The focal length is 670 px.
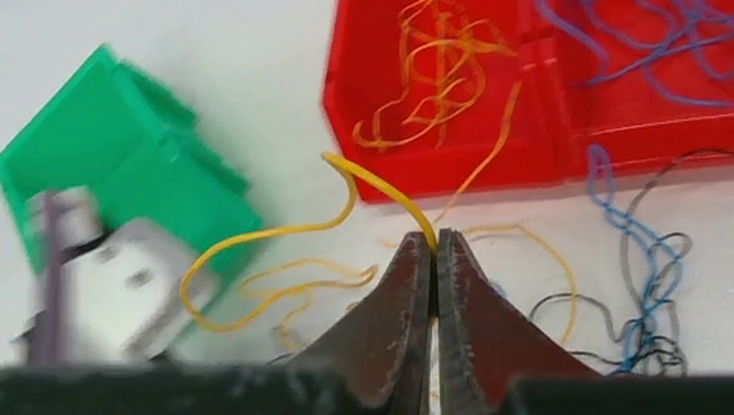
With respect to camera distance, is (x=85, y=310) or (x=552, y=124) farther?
(x=552, y=124)

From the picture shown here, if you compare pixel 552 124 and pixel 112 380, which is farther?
pixel 552 124

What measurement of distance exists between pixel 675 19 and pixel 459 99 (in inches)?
5.29

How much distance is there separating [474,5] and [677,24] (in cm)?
12.9

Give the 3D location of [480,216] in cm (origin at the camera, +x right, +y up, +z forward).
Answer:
(6.7, -0.5, 38.2)

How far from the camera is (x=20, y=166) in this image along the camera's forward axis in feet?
1.650

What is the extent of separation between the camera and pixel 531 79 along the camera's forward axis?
0.308m

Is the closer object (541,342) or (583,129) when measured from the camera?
(541,342)

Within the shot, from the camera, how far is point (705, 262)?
0.311m

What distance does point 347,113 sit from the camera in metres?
0.370

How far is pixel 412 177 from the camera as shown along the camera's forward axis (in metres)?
0.368

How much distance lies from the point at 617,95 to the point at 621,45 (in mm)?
32

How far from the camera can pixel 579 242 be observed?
34.7 cm

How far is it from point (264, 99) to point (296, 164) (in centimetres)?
7.0

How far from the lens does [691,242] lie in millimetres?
317

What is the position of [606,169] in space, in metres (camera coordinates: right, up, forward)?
(0.118, 0.019, 0.317)

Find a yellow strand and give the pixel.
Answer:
(380, 185)

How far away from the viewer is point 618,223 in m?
0.339
